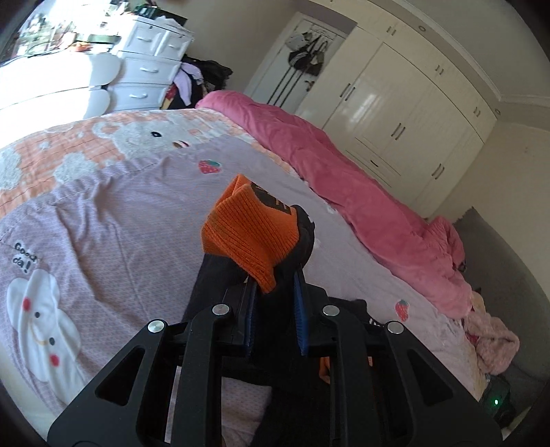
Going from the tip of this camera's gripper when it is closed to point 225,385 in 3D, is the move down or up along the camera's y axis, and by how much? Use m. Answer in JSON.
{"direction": "down", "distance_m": 0.131}

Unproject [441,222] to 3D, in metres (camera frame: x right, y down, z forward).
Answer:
(1.058, 0.023, 1.036)

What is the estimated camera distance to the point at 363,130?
2.29 meters

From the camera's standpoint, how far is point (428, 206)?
2.41 metres

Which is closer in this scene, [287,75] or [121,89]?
[121,89]

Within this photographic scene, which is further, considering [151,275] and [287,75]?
[287,75]

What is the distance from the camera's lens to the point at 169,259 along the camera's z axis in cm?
23.8

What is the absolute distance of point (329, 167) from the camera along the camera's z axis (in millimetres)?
716

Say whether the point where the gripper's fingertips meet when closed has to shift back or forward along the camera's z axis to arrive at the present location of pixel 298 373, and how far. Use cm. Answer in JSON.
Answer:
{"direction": "forward", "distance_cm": 6.4}

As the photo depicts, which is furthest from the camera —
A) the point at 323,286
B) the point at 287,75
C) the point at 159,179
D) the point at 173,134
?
the point at 287,75

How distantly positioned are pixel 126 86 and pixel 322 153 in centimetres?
119.4

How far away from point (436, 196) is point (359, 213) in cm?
262.9

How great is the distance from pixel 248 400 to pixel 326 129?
2.69 meters

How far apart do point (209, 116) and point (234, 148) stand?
29.7cm

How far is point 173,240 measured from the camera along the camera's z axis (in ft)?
0.85

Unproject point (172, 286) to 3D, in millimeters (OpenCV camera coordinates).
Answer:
(-118, 77, 213)

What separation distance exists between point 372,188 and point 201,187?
0.54m

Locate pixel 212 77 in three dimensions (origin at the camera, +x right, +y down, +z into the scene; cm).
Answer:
(-58.2, -132.1, 159.8)

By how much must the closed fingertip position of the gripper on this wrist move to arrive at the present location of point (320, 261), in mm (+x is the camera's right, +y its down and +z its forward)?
(91, 49, 281)

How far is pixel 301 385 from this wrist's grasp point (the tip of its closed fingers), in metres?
0.17

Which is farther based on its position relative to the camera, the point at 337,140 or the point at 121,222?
the point at 337,140

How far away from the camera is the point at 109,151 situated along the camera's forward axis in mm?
295

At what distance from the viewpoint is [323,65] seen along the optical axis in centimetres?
244.0

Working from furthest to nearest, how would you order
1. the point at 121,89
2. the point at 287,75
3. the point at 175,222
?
1. the point at 287,75
2. the point at 121,89
3. the point at 175,222

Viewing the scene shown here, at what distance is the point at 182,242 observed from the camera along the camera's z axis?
267 mm

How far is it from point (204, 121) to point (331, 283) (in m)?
0.63

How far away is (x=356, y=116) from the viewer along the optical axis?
87.87 inches
